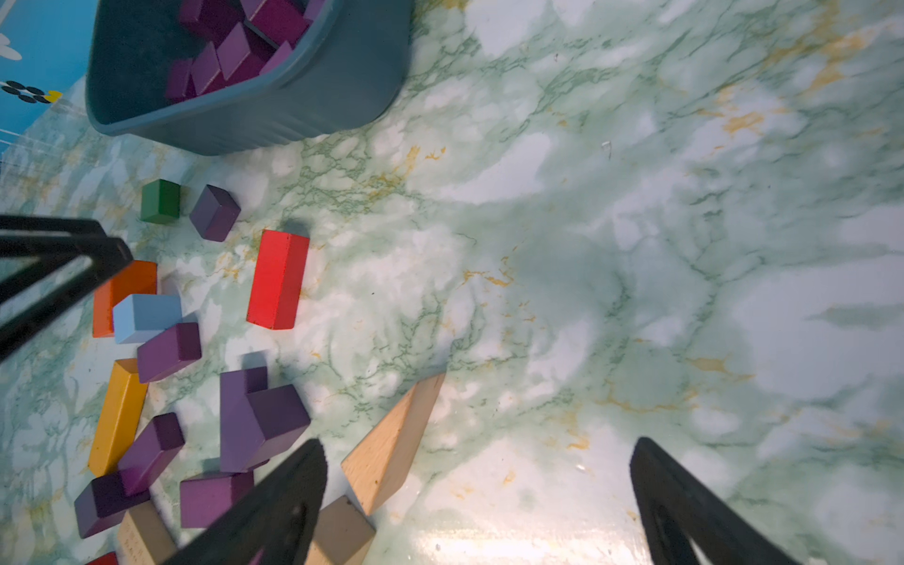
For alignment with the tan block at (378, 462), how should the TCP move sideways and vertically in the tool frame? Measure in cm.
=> 4.3 cm to the left and 4.9 cm down
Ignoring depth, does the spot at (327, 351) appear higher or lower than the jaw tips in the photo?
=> higher
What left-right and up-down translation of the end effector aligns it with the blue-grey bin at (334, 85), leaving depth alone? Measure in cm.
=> 7.2 cm to the left and 9.8 cm up
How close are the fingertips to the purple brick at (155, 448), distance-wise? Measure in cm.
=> about 28.4 cm
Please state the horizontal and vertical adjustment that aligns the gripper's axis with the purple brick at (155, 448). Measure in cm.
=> 23.7 cm to the left and 12.5 cm down
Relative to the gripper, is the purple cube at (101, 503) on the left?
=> yes
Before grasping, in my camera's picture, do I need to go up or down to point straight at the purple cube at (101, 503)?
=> down
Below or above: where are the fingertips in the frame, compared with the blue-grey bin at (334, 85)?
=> below
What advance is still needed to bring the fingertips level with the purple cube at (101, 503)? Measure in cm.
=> about 7.8 cm
